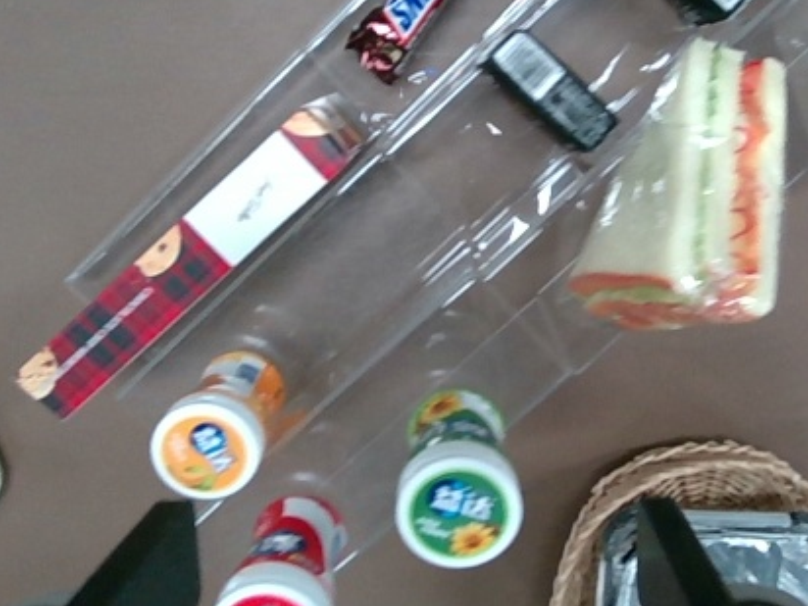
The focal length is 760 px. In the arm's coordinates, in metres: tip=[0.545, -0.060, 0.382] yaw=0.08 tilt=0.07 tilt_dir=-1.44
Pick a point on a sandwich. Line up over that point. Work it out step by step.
Sandwich: at (679, 253)
Where the gripper would land: (458, 211)
Error right in the image ≈ 0.090 m
Error up in the image ≈ 0.021 m (as if seen from straight overhead; perspective puts the point's pixel below the landing spot)
Image right, in the arm's axes = (cos(yaw), sin(yaw)) = (cos(0.08), sin(0.08)) = (0.997, 0.080)
Image up, in the arm's axes = (-sin(yaw), cos(yaw)) = (-0.080, 0.997)
Move = error right × image right + error up × image up = 0.090 × (0.997, 0.080) + 0.021 × (-0.080, 0.997) = (0.088, 0.028) m
Target = tip + move = (0.545, -0.060) + (0.088, 0.028) = (0.633, -0.032) m
Length of the move = √(0.088² + 0.028²) = 0.092 m
Already lined up (within 0.02 m)? 0.092 ≥ 0.02, so no
